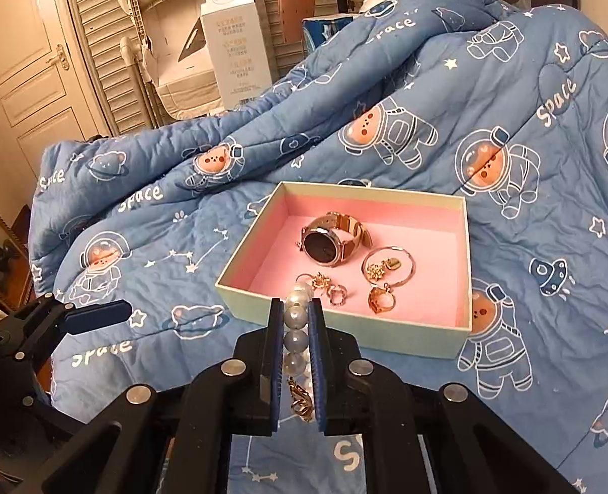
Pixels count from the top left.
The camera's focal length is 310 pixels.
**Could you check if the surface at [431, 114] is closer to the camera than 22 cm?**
No.

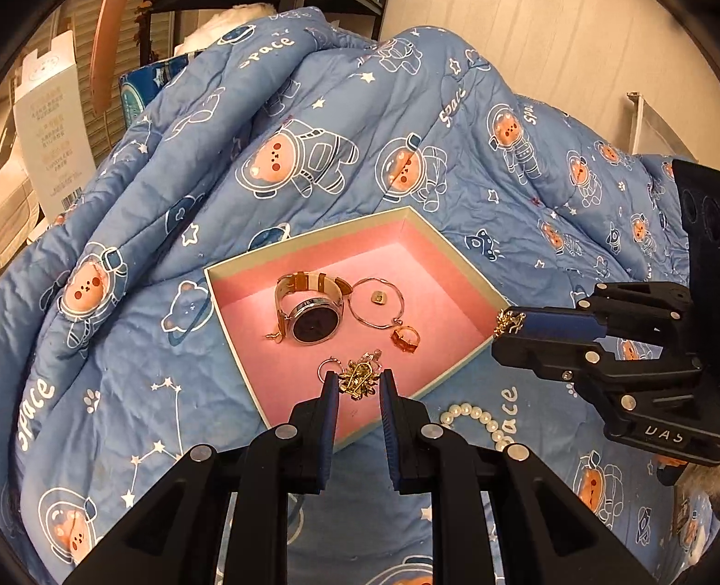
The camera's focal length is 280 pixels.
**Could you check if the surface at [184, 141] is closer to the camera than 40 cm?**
Yes.

